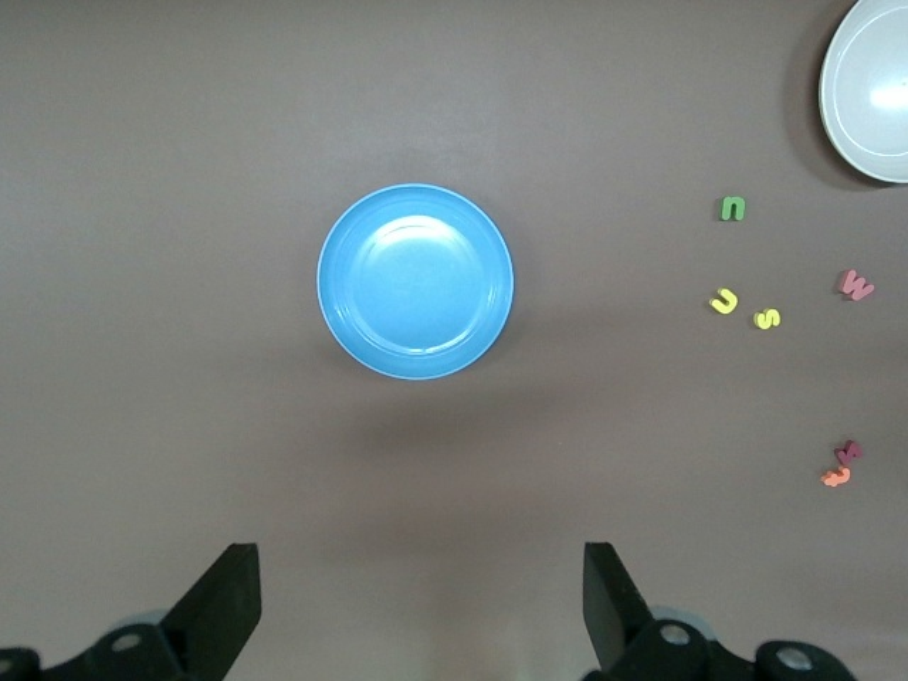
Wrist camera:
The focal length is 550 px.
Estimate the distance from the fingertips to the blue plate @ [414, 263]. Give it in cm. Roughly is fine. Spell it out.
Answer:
Forty-three centimetres.
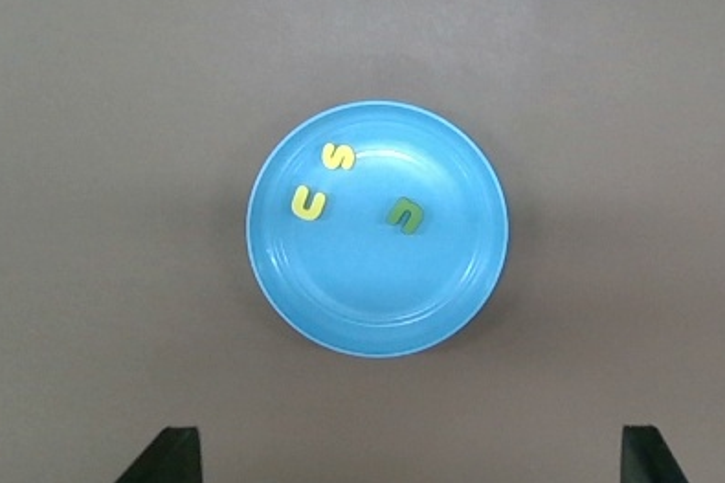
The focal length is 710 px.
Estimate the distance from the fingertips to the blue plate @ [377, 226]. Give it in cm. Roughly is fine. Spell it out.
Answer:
Forty centimetres.
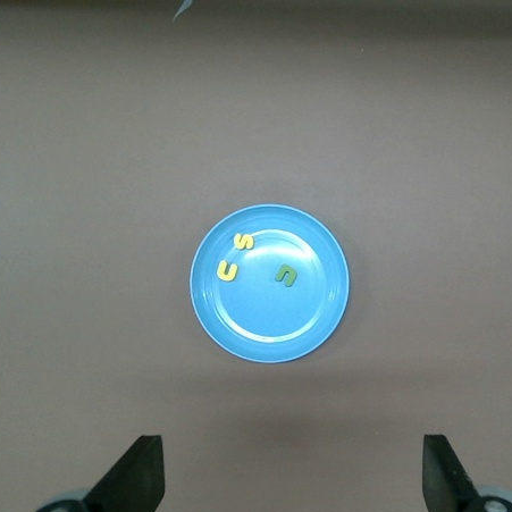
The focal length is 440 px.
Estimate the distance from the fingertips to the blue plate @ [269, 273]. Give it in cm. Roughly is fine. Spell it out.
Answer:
Forty-one centimetres.
